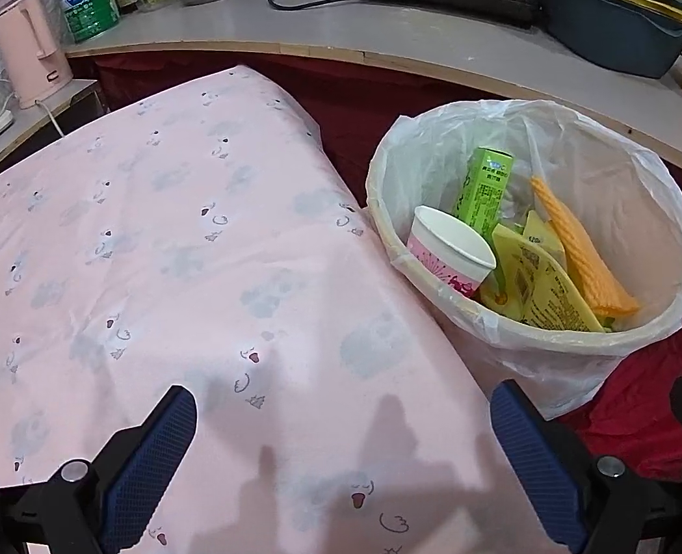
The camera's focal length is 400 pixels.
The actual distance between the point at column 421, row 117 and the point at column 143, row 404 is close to 28.7 cm.
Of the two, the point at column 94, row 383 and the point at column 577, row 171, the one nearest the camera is the point at column 94, row 383.
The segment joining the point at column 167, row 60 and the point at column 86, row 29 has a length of 35.6 cm.
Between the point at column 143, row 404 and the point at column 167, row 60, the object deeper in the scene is the point at column 167, row 60.
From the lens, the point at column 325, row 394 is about 18.4 cm away.
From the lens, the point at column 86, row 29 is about 65.4 cm away.
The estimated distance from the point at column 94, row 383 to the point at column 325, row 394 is 13.6 cm.
